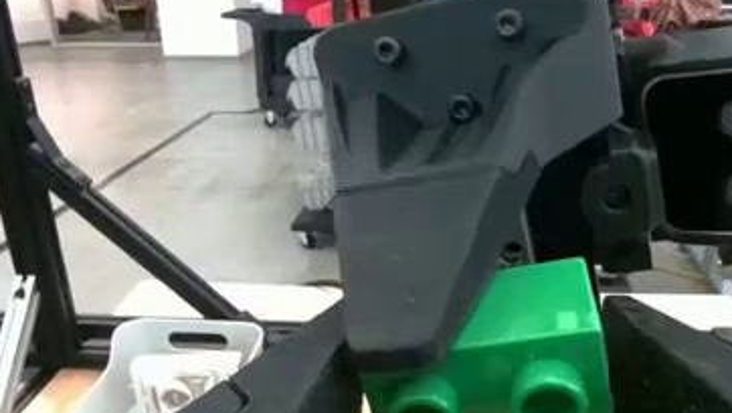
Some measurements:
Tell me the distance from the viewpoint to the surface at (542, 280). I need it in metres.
0.096 metres

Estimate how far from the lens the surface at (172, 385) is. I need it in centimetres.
59.5 centimetres

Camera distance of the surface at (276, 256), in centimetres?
273.9 centimetres

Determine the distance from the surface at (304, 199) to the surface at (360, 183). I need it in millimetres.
3053 millimetres

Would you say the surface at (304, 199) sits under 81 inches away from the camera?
no

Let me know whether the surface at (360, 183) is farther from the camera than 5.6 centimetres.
yes

